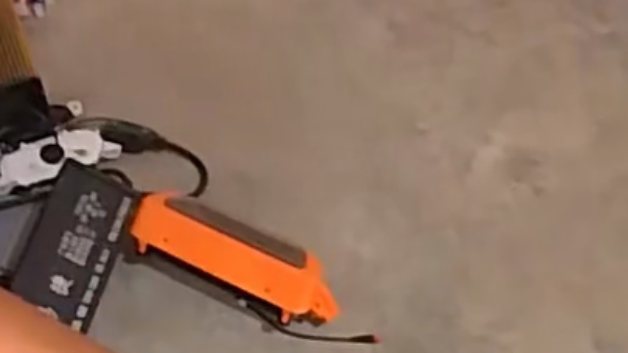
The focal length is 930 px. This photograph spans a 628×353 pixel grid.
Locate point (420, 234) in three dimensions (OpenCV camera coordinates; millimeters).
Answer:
(131, 71, 1142)

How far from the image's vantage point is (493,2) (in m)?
1.425

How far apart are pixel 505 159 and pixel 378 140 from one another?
0.551 feet

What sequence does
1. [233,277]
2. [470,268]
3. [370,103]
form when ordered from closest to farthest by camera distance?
[233,277] < [470,268] < [370,103]

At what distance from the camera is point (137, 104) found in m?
1.219

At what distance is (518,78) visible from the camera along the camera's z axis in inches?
51.33

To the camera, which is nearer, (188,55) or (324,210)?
(324,210)

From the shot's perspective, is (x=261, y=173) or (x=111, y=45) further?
(x=111, y=45)

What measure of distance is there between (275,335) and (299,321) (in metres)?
0.032

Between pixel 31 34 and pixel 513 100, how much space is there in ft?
2.232

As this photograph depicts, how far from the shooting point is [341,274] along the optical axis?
3.663 feet

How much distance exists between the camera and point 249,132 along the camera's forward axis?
120.2 centimetres

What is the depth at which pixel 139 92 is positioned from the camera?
123.4cm

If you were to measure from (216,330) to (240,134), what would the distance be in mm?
268

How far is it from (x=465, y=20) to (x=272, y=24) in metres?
0.289

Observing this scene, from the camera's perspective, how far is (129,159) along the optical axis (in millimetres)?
1171

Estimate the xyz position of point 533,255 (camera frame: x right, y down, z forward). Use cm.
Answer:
(26.7, 9.6, 112.8)

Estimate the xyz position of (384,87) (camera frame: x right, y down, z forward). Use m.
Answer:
(0.097, -0.122, 1.280)

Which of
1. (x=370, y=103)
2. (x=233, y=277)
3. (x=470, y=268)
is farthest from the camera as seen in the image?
(x=370, y=103)

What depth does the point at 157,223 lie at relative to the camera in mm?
1054

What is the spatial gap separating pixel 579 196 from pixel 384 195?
0.807ft

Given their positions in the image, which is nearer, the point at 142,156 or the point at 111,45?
the point at 142,156

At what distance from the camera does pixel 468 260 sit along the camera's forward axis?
112.7 cm
